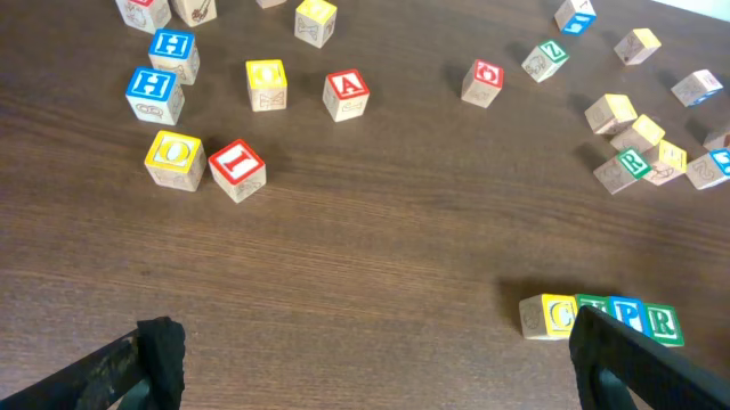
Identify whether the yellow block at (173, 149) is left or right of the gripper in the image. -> Left
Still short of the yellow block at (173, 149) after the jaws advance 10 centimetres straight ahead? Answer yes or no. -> Yes
